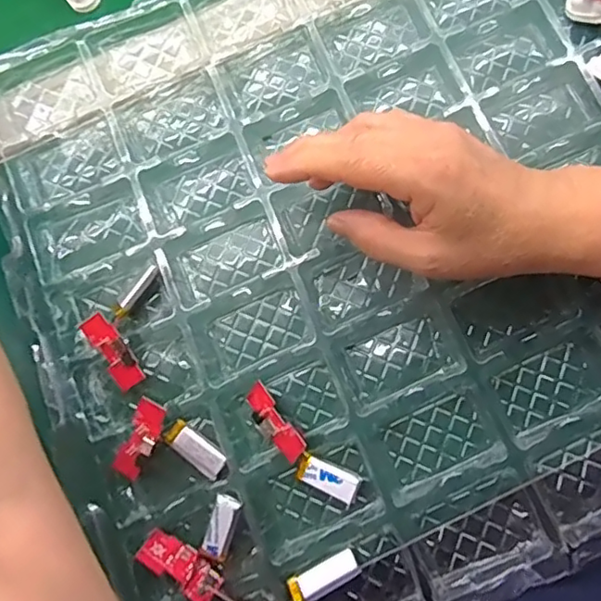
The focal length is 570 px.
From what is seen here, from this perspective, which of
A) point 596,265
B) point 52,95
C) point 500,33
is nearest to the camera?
point 596,265

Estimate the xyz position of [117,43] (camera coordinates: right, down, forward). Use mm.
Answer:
(-112, -161, 347)

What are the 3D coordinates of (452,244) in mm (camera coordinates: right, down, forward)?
(70, -26, 250)

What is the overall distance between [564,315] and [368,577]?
0.17 metres

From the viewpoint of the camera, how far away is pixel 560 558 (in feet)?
0.87

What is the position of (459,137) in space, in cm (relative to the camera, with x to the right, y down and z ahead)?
(7.3, -7.5, 24.2)

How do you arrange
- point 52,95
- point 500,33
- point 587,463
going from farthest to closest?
point 52,95, point 500,33, point 587,463

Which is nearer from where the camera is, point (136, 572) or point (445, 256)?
point (445, 256)

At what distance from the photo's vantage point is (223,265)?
13.35 inches

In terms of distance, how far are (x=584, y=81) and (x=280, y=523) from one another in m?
0.29

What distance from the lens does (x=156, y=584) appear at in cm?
32.4

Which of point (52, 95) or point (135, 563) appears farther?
point (52, 95)

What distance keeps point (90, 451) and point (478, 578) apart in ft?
0.68

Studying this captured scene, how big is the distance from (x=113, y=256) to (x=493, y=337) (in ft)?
0.73

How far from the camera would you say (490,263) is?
252mm

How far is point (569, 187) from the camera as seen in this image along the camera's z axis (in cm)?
24.7

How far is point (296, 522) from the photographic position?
31.6 cm

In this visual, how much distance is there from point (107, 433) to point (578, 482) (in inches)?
9.75

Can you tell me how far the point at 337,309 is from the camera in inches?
12.67

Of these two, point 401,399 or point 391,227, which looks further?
point 401,399

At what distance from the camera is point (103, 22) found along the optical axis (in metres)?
0.34

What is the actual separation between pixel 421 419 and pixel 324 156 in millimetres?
149

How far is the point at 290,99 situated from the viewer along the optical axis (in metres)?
0.34
